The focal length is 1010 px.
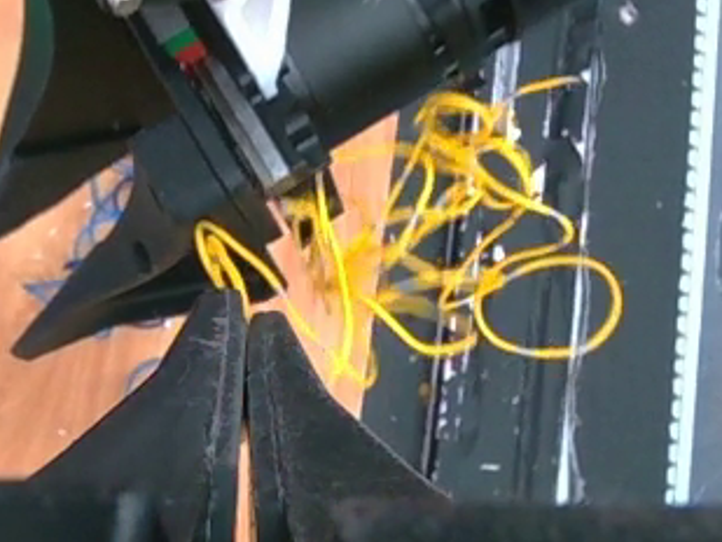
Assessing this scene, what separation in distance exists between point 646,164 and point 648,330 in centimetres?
8.6

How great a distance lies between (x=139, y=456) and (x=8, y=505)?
54 millimetres

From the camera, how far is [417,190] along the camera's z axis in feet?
1.693

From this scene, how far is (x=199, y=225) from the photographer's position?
20.6 cm

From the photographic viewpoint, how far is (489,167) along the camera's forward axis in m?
0.526

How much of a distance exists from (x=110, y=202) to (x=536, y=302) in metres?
0.218

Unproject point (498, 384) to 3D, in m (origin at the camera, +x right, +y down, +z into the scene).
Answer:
(0.066, 0.055, 0.514)

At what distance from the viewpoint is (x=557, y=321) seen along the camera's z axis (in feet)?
1.714

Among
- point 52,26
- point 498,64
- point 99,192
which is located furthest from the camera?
point 498,64

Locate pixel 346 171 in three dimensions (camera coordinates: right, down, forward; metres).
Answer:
(-0.009, -0.051, 0.510)

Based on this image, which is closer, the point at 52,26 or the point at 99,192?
the point at 52,26

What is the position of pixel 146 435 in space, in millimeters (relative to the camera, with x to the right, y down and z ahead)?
(-20, 15, 92)

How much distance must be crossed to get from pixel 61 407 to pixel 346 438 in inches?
15.82

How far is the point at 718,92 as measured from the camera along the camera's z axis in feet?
1.818

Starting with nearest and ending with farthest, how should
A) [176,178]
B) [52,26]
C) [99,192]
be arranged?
[176,178], [52,26], [99,192]

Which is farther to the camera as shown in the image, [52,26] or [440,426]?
[440,426]

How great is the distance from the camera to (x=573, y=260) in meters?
0.525

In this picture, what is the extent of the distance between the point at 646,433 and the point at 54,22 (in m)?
0.391

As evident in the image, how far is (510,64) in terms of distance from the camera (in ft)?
1.751

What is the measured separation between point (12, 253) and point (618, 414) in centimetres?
30.7

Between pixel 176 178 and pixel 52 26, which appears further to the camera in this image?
pixel 52 26

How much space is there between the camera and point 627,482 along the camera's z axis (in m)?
0.519

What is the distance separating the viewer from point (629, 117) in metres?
0.541
